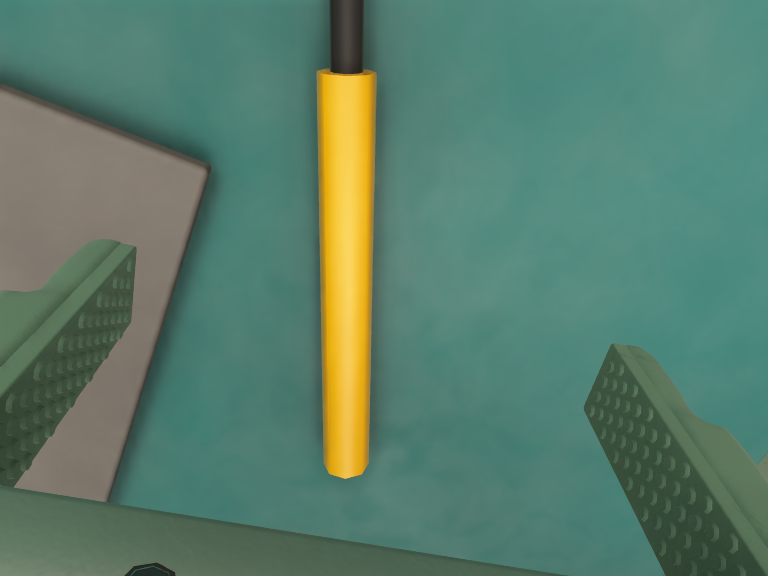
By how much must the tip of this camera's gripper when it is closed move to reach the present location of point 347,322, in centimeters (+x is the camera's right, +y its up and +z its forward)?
(-1.0, -0.1, 6.9)

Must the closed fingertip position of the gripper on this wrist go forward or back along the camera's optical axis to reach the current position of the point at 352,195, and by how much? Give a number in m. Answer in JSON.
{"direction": "forward", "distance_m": 0.050}

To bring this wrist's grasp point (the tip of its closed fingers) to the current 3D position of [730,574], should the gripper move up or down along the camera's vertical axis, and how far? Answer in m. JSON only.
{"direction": "down", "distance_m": 0.034}

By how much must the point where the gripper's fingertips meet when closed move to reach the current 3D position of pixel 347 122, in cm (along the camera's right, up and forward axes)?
(-0.9, 6.0, 4.0)

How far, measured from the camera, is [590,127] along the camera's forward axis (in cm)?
21.1

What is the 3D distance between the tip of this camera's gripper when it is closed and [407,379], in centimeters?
10.5

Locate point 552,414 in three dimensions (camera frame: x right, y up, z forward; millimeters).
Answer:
(68, -51, 262)

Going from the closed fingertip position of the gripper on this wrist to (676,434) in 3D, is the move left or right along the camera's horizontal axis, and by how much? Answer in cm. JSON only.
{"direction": "right", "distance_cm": 5.8}

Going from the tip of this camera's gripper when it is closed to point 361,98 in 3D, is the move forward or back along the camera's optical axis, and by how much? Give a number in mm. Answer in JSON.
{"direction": "forward", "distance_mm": 38}

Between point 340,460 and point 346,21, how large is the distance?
0.156 m

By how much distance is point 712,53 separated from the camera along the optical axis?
202mm

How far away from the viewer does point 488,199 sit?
8.72 inches

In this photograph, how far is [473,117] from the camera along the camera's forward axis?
209 mm

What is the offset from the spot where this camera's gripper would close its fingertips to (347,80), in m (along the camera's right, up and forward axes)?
(-0.008, 0.070, 0.034)

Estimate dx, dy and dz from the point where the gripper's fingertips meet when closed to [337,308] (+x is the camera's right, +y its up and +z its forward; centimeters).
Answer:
(-1.4, 0.3, 6.8)

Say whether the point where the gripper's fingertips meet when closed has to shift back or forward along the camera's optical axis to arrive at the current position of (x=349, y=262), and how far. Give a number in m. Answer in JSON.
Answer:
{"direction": "forward", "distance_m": 0.060}

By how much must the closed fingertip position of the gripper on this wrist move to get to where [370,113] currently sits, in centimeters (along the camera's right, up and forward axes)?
(-0.2, 6.3, 4.3)

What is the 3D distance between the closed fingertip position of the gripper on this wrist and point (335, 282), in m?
0.066
